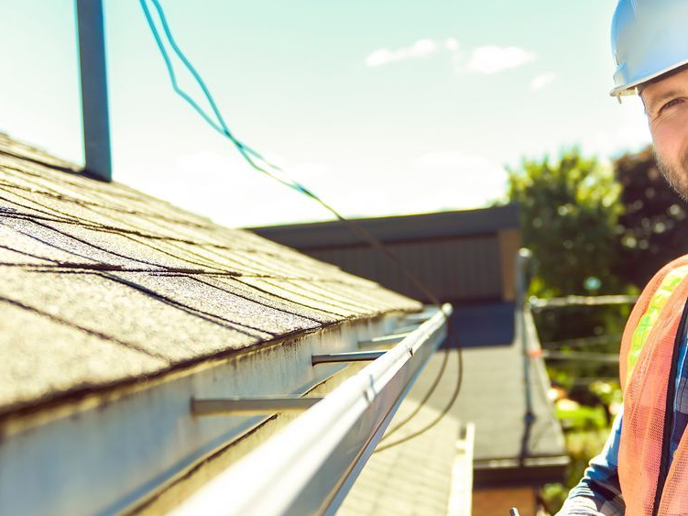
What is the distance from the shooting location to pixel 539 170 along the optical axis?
3175 cm

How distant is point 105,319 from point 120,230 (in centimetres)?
132

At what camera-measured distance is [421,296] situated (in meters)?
14.8

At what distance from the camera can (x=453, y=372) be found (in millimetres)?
11200

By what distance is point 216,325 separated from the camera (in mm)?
1444

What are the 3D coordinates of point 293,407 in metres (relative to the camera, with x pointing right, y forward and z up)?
(-0.07, 1.34, -0.21)

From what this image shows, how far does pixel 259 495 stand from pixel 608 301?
1040 cm

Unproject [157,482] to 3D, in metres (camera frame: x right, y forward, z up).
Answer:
(-0.19, 1.01, -0.23)

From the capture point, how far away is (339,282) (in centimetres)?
438

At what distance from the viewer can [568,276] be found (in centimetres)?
3063

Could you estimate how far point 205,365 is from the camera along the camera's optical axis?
45.8 inches

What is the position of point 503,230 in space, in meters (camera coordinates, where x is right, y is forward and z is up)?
(2.82, 16.39, 0.48)

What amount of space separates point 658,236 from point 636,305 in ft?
105

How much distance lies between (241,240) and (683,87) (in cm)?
282

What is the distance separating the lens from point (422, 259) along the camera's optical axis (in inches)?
645

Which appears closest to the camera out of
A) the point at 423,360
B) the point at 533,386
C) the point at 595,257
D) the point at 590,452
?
the point at 423,360

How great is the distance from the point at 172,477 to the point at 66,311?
0.79 feet

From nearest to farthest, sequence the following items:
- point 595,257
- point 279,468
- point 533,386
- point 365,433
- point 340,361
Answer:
point 279,468 → point 365,433 → point 340,361 → point 533,386 → point 595,257

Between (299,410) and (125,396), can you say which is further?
(299,410)

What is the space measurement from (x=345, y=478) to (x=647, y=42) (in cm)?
136

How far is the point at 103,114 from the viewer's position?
498 cm

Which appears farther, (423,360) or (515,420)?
(515,420)

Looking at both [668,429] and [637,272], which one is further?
[637,272]
